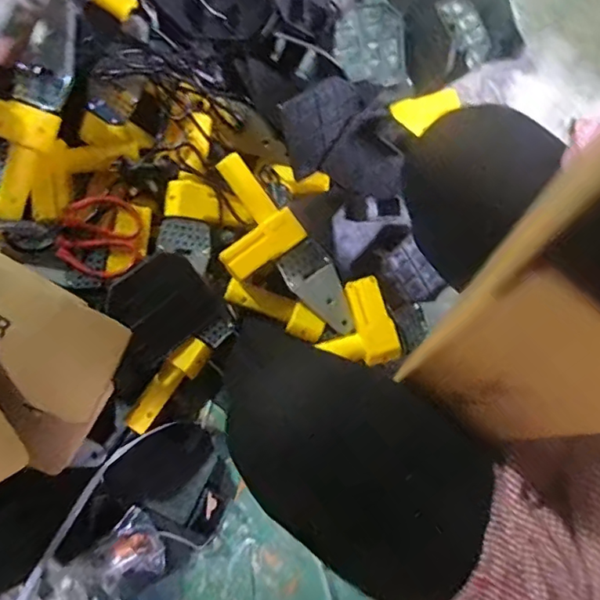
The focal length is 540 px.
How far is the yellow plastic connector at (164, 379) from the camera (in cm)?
72.9
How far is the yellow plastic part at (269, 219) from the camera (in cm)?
71.2
